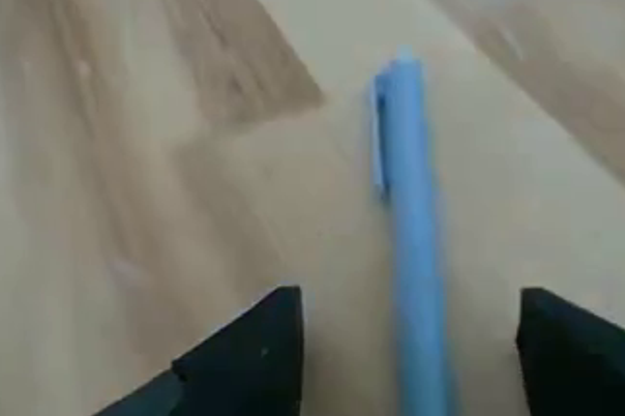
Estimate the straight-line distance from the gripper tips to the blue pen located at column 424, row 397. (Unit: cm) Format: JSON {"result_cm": 1.3}
